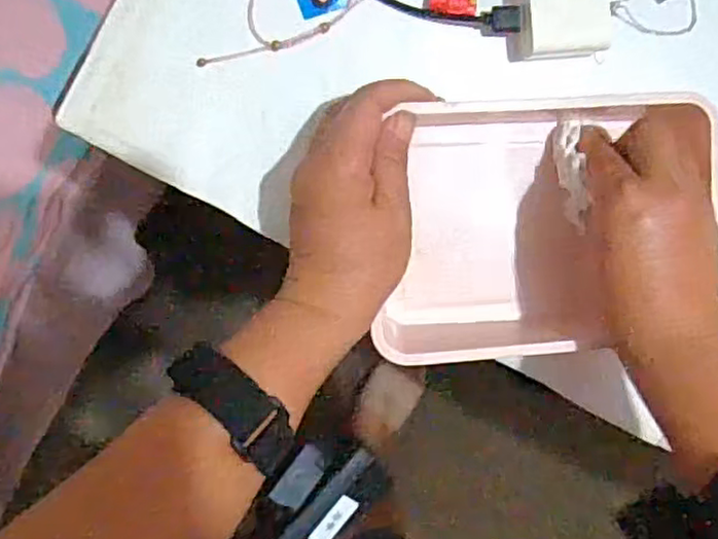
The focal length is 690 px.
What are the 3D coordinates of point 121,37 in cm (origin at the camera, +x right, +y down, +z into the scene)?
(-13.1, -12.9, 39.0)

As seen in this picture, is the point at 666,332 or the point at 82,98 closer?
the point at 666,332

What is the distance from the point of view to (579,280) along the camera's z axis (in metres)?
0.416

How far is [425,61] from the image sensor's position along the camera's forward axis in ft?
1.328

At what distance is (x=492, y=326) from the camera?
428mm

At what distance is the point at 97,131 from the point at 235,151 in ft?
0.246

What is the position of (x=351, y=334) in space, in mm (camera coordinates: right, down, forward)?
(-3, 31, 332)

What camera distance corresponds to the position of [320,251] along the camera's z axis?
0.334 meters

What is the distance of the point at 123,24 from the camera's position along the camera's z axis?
0.389 m

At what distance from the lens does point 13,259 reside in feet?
2.341

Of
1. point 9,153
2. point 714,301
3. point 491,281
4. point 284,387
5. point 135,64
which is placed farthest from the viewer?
point 9,153

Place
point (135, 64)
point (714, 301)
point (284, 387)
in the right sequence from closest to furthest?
point (284, 387)
point (714, 301)
point (135, 64)

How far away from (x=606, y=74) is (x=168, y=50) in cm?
26.3

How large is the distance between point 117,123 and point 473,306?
0.768ft

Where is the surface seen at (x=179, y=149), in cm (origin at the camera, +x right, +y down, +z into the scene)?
(-10.3, -6.9, 40.3)

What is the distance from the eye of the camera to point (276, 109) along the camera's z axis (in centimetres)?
40.6

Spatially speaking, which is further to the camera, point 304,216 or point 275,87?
point 275,87

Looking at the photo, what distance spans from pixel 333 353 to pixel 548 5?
0.252m

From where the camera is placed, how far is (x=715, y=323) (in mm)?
336

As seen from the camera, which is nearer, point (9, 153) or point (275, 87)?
point (275, 87)

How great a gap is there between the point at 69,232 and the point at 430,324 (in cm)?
45.8

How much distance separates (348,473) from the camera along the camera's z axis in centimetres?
31.9

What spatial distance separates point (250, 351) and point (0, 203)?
51.6 centimetres
